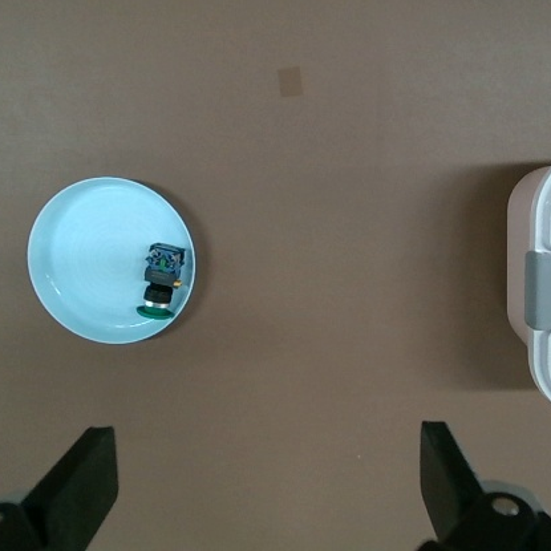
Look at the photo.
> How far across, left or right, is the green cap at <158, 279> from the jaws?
Left by 14.5 cm
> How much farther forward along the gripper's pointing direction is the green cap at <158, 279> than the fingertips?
~38.3 cm
